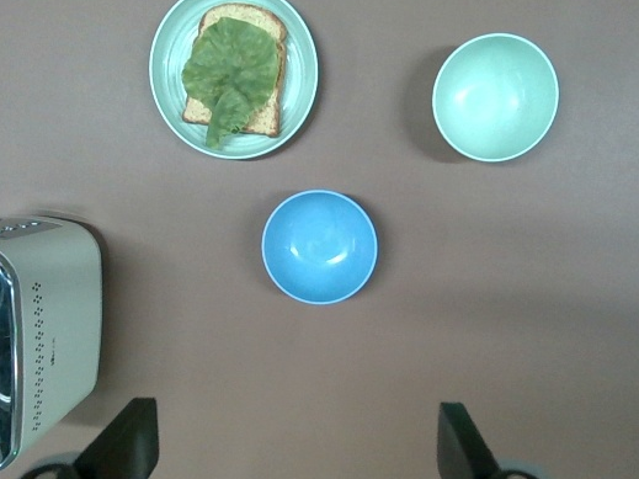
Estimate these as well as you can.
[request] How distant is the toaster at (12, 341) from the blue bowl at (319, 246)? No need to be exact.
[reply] 34 cm
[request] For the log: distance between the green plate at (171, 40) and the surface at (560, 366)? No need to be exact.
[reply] 63 cm
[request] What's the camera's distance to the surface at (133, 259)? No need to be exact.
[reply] 63 cm
